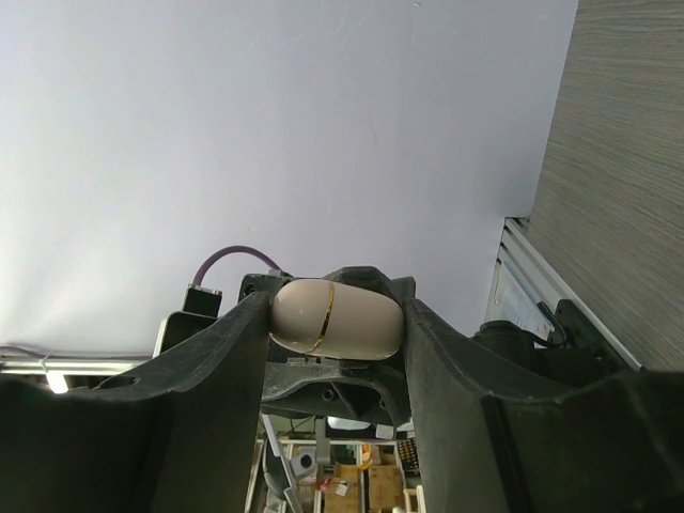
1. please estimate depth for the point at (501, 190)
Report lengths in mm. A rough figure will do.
Its depth is about 635 mm.
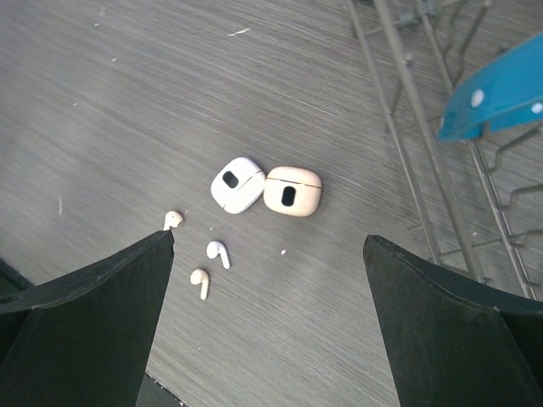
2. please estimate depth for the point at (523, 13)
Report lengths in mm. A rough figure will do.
Its depth is about 288 mm.
